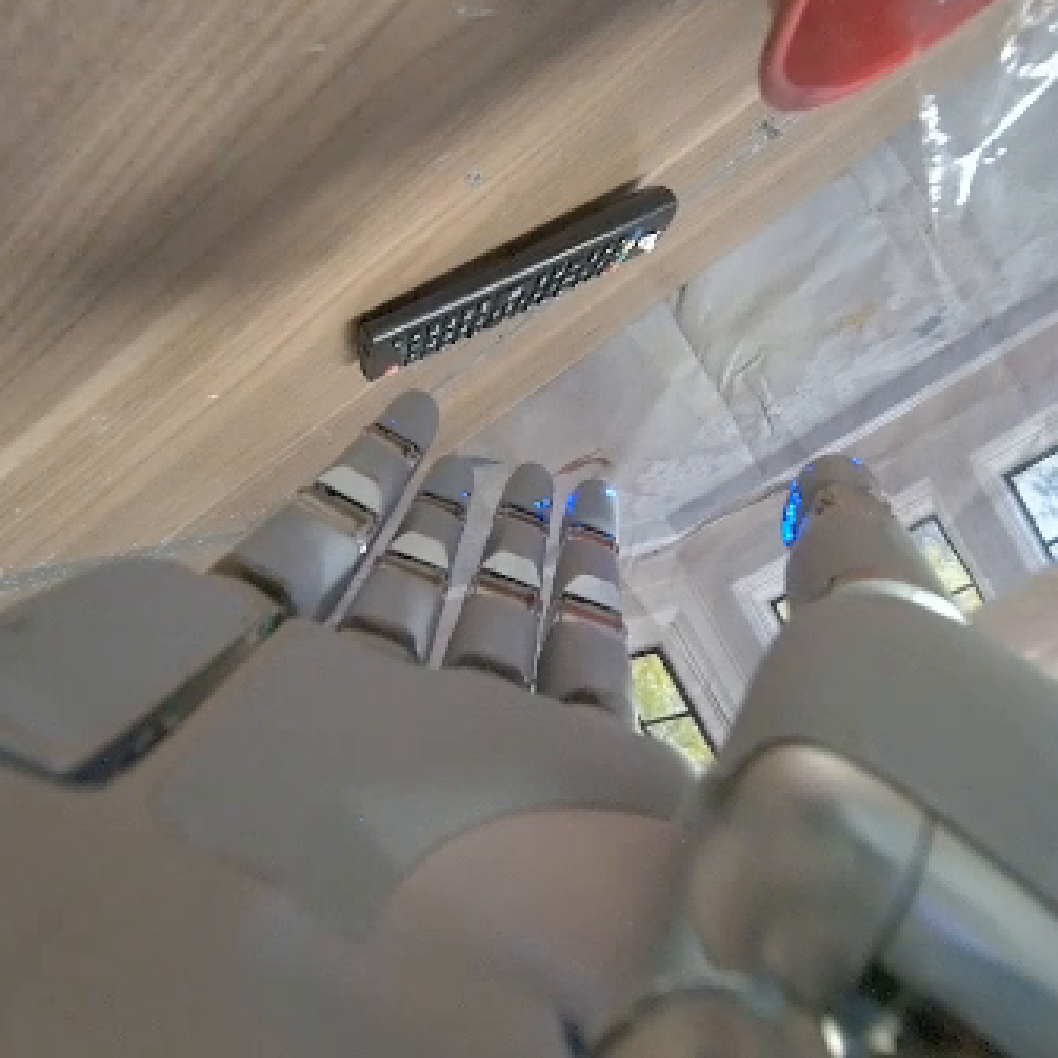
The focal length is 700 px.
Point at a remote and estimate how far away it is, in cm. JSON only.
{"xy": [585, 241], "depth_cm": 32.2}
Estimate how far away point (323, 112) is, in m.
0.173
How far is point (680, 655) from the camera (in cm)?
70.1
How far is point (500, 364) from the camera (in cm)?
51.5
